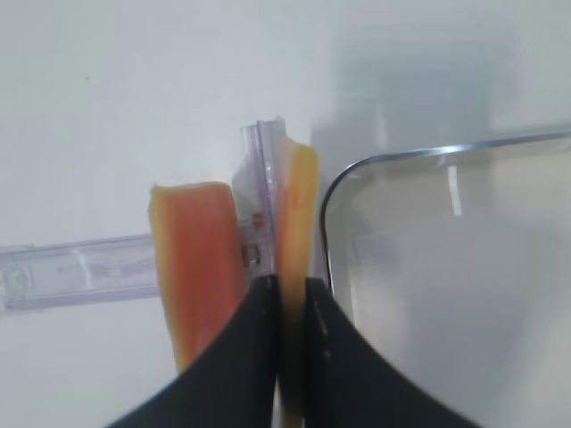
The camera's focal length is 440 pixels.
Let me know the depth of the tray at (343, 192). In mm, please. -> I'd say 219 mm.
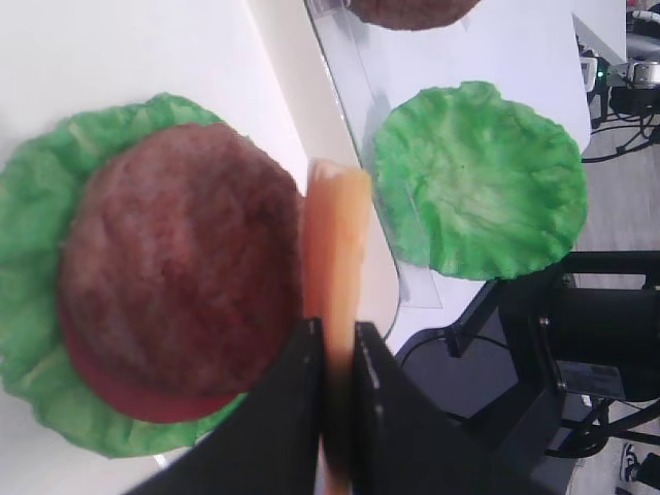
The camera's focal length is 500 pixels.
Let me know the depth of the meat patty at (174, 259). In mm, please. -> I'd say 144 mm.
